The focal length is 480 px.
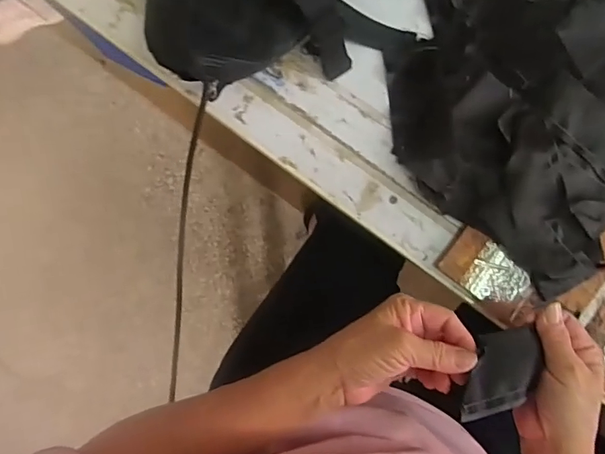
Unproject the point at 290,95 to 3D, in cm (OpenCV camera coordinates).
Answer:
(-1.0, -12.4, 46.9)

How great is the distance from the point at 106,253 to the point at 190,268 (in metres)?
0.208

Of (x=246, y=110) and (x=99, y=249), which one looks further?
(x=99, y=249)

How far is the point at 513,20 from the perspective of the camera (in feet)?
1.475

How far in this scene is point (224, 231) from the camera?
121.7 centimetres

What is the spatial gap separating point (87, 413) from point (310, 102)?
1.011 metres

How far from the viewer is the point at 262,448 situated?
353mm

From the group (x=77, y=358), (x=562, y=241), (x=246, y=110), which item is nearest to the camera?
(x=562, y=241)

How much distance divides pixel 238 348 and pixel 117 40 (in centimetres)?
33.1

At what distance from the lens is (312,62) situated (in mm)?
472

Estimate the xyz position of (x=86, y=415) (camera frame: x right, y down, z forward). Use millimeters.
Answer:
(-503, 443, 1136)

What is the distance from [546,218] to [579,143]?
0.074 m

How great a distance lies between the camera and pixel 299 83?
1.541 ft

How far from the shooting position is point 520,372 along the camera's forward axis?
34.7cm

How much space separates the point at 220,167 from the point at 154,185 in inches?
6.94

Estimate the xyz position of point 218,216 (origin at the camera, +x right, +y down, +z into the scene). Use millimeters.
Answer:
(-206, -24, 1216)

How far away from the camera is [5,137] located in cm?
129.6

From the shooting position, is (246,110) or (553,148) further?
(246,110)

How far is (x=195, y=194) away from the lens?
1212 millimetres

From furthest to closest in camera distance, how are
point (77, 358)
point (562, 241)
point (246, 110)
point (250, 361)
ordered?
1. point (77, 358)
2. point (250, 361)
3. point (246, 110)
4. point (562, 241)

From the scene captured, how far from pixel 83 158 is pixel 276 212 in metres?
0.504

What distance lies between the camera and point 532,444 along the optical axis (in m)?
0.356
